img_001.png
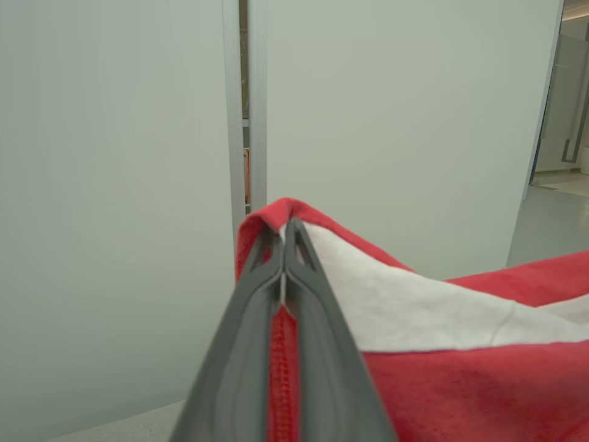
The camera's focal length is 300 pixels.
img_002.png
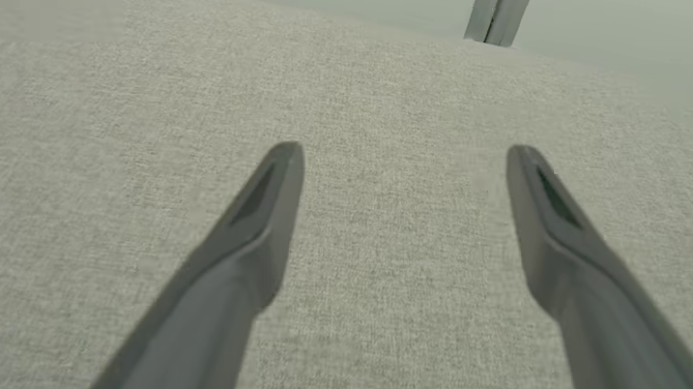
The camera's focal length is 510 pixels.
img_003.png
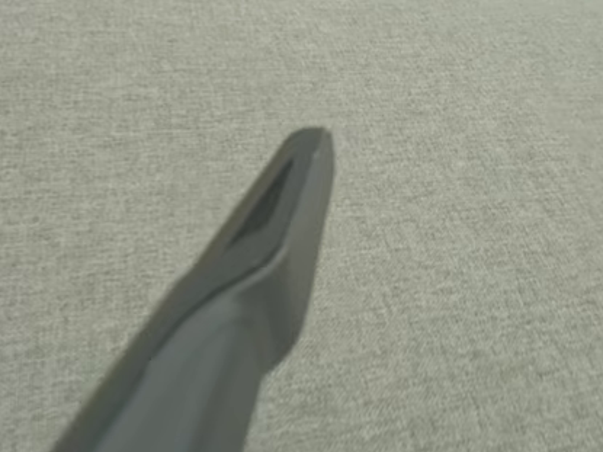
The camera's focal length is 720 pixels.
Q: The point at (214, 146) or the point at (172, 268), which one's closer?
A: The point at (172, 268).
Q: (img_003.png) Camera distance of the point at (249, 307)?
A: ~8.1 centimeters.
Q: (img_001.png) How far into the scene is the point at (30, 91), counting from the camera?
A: ~42.8 centimeters.
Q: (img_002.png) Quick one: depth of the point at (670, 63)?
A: ~71.3 centimeters.
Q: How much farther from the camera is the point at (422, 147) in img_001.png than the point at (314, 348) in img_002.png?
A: 63.6 centimeters.
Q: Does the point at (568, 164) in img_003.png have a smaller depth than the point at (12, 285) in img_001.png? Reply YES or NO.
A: YES.
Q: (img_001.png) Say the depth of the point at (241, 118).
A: ~59.2 centimeters.
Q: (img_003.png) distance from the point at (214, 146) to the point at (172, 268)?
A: ~4.9 centimeters.
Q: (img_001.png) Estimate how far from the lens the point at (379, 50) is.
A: ~68.7 centimeters.
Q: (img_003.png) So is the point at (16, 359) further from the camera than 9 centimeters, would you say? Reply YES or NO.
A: YES.
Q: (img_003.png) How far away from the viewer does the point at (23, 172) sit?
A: ~21.7 centimeters.
